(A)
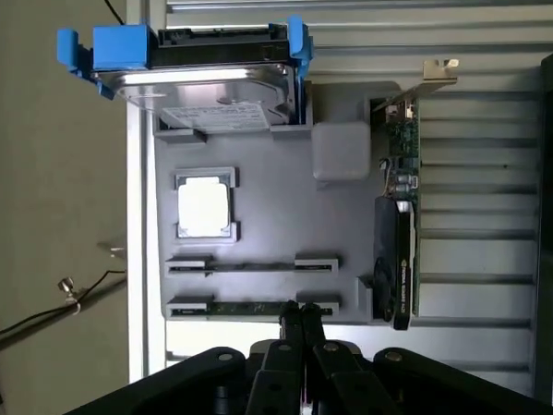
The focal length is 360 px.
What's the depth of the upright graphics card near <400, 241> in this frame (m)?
Estimated at 0.241 m.
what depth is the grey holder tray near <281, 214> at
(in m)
0.319 m, roughly.
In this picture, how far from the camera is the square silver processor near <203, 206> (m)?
Close to 0.310 m.
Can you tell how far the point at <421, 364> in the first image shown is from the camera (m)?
Around 0.099 m.
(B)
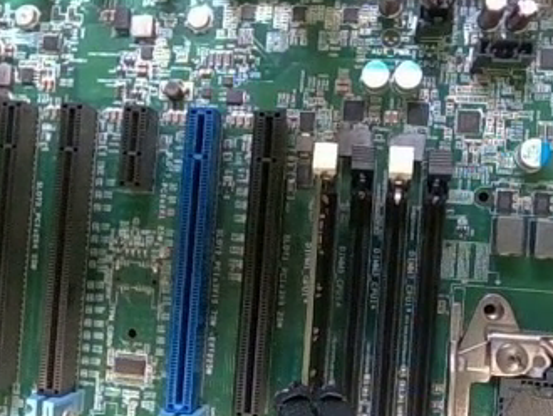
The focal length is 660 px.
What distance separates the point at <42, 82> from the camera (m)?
It's roughly 0.213 m from the lens.
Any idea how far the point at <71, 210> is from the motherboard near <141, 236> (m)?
Best guess: 0.023 m.
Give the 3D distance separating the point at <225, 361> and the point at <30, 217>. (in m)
Estimated: 0.077 m.
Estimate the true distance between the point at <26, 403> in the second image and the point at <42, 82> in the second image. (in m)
0.103 m or so.
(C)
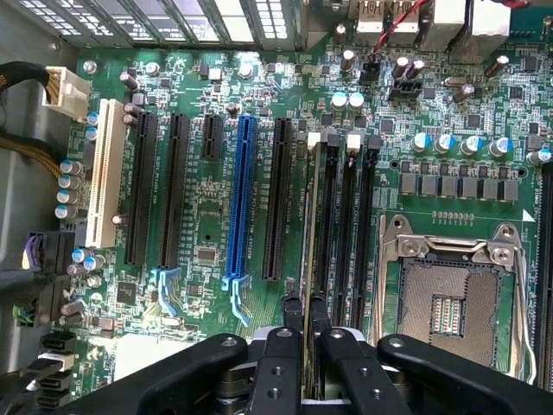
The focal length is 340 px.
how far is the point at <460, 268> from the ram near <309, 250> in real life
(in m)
Close to 0.080 m.
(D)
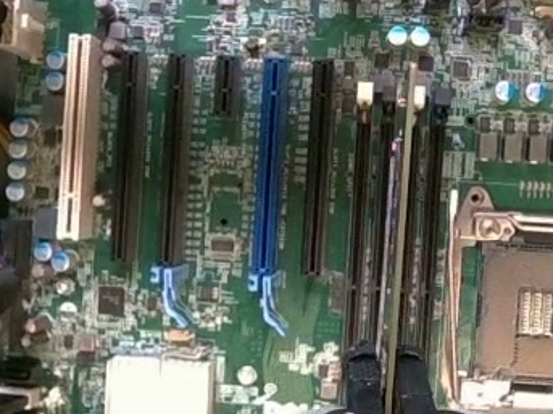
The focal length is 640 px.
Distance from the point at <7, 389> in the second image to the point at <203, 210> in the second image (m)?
My estimate is 0.087 m.
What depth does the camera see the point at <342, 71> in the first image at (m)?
The point at <342, 71> in the first image sits about 0.322 m away.
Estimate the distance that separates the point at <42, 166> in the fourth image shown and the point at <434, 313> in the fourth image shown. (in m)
0.180 m
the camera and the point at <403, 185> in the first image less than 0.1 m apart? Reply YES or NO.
NO
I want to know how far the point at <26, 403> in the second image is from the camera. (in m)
Close to 0.206 m.
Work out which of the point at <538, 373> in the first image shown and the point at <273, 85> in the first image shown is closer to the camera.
That would be the point at <273, 85> in the first image shown.
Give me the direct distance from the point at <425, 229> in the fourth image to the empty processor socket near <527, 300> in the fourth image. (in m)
0.053 m
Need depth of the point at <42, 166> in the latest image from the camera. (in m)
0.284 m or so.
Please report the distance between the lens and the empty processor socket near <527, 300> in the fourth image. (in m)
Looks like 0.258 m.
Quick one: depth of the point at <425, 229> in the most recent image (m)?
0.261 m or so.
